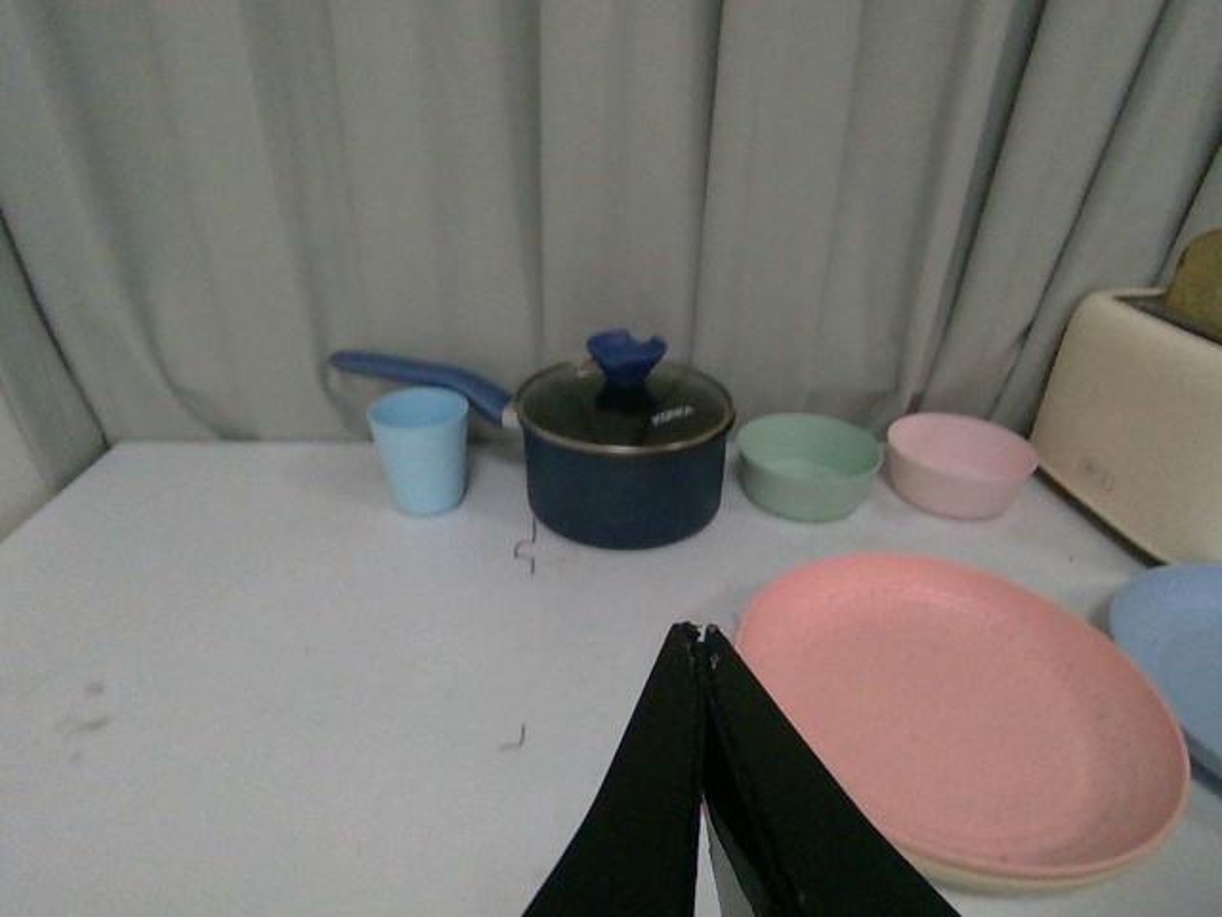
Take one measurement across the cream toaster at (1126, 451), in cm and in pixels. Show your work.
True size ≈ 20.5 cm
Opposite edges: (1126, 291), (1126, 539)
Size in pixels = 539 − 291 = 248 px
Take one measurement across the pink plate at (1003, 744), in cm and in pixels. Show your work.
True size ≈ 22.5 cm
Opposite edges: (822, 561), (1127, 867)
Size in pixels = √((1127 − 822)² + (867 − 561)²) = 432 px
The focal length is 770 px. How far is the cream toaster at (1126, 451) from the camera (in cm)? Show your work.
Distance from the camera = focal length × true size ÷ size in pixels = 770 × 20.5 ÷ 248 = 63.6 cm
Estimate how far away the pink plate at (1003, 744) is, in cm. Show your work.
Distance from the camera = focal length × true size ÷ size in pixels = 770 × 22.5 ÷ 432 = 40.1 cm
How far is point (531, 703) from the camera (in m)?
0.441
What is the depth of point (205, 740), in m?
0.416
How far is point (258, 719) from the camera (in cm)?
42.9
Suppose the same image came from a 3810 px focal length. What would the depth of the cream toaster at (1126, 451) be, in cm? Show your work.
Distance from the camera = focal length × true size ÷ size in pixels = 3810 × 20.5 ÷ 248 = 314.9 cm
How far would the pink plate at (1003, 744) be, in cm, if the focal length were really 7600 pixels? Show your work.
Distance from the camera = focal length × true size ÷ size in pixels = 7600 × 22.5 ÷ 432 = 395.8 cm
